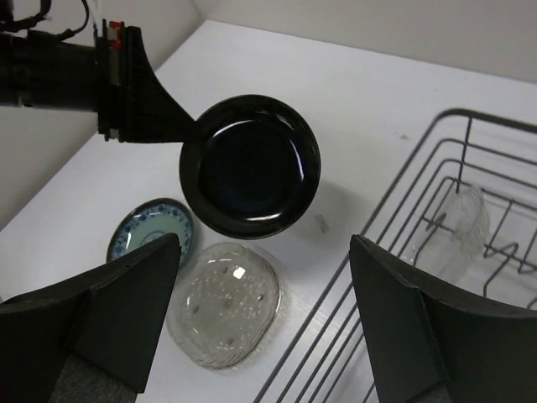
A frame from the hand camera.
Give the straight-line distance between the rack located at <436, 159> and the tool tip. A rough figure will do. 35cm
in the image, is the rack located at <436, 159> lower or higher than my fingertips higher
